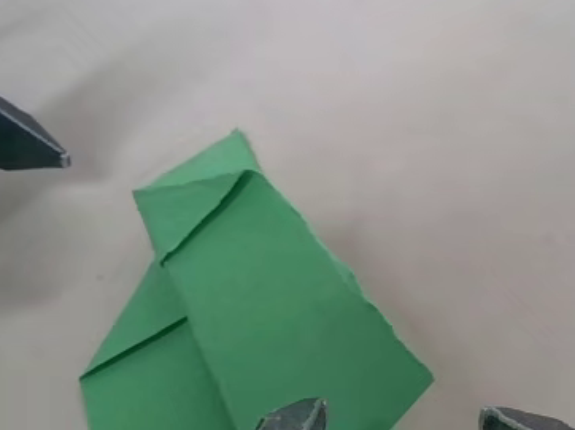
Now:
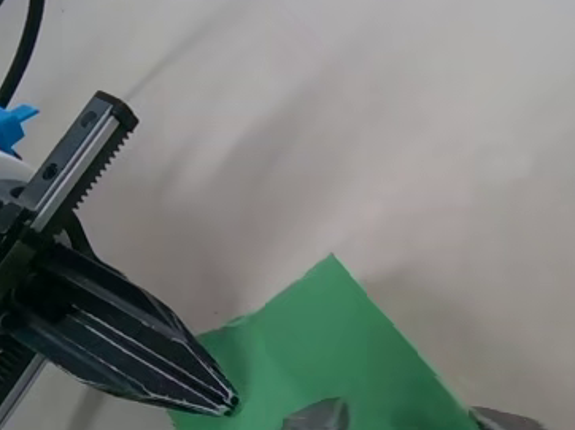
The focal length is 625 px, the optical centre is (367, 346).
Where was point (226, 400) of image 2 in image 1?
moved
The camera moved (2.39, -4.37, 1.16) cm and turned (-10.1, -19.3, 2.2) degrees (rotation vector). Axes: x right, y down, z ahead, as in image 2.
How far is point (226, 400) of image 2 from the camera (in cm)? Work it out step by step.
In image 1: it moved, so can't triangulate
Depth ≈ 16.8 cm
